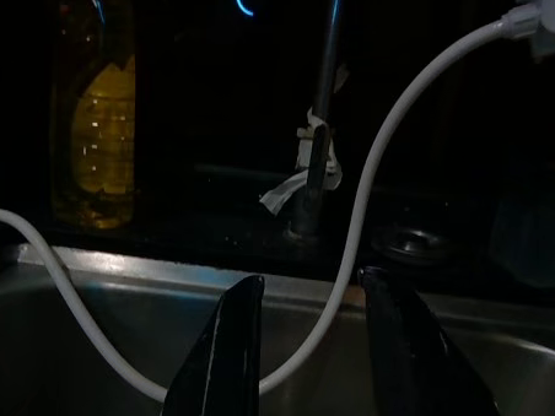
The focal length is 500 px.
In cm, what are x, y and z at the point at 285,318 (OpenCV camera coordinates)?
(0.6, 9.2, 41.3)

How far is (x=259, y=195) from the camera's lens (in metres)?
0.50

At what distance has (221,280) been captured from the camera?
0.42 m

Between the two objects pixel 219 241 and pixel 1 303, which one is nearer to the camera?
pixel 1 303

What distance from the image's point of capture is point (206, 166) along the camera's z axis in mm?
494

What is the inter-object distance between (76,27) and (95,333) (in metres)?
0.25

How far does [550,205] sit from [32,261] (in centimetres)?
44.2

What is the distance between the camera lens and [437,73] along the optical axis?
1.085ft

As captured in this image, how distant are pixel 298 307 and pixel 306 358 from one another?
4.2cm

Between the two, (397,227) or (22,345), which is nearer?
(22,345)

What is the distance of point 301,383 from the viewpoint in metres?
0.41

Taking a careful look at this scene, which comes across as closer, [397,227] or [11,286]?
[11,286]

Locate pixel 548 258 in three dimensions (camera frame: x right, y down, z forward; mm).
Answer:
(232, 43, 424)

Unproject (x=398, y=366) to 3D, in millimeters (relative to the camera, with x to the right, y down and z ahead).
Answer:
(19, 25, 79)

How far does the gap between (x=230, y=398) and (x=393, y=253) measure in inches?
15.39

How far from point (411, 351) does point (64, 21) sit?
0.42m

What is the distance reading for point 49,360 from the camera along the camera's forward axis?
15.56 inches

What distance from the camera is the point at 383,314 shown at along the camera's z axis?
0.09 metres

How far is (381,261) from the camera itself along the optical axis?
0.44 metres

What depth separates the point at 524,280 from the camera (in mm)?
431

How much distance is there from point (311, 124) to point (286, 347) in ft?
0.63
